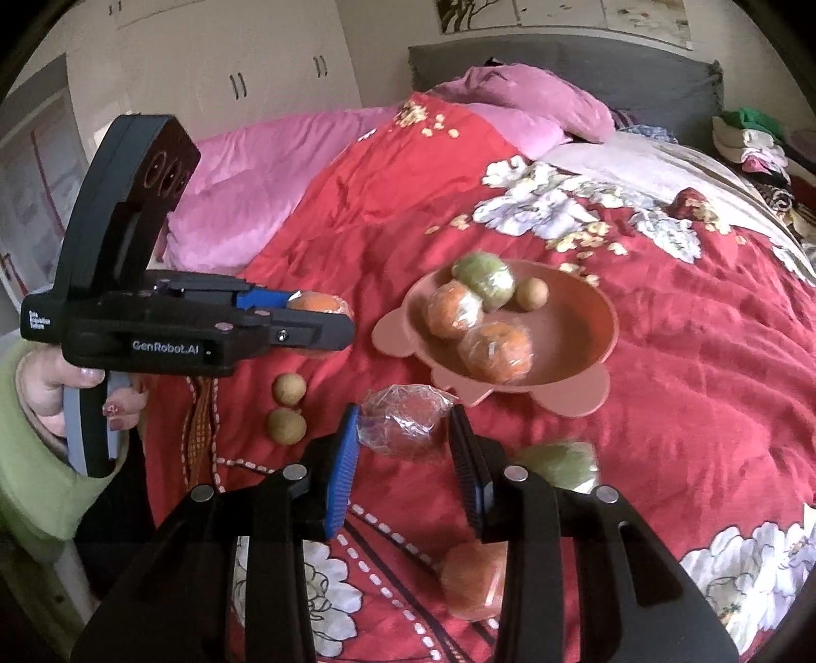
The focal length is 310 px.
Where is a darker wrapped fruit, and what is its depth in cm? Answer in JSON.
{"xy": [404, 419], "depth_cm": 10.7}
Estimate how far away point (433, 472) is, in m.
0.156
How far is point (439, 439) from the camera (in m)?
0.109
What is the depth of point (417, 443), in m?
0.106
